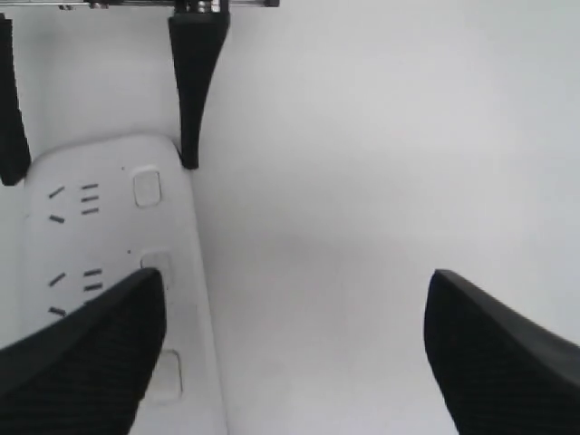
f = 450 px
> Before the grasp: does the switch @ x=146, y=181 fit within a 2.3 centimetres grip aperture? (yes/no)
Yes.
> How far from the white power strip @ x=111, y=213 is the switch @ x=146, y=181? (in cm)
My estimate is 2.1 centimetres.
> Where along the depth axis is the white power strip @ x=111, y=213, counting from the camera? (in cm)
I'd estimate 20.1 centimetres.
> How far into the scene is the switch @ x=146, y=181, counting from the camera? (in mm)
It's roughly 207 millimetres from the lens.
